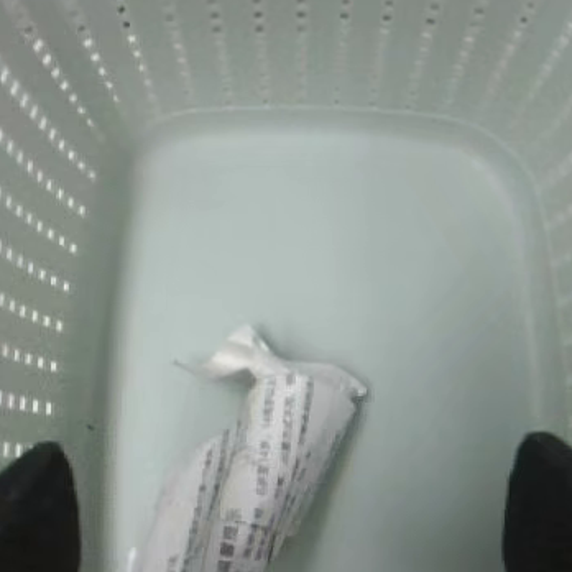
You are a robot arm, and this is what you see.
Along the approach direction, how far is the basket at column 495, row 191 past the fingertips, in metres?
Roughly 0.107 metres ahead of the tips.
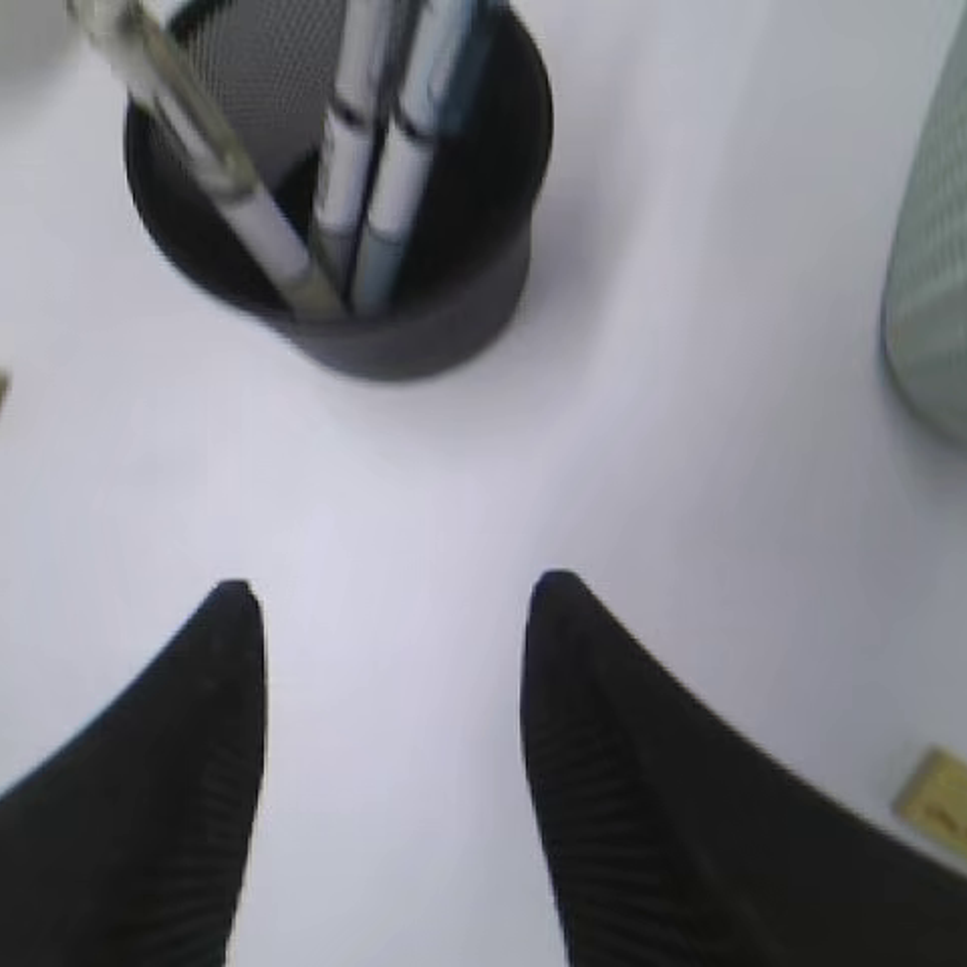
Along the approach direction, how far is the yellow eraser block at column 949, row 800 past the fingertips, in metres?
Roughly 0.082 metres ahead of the tips.
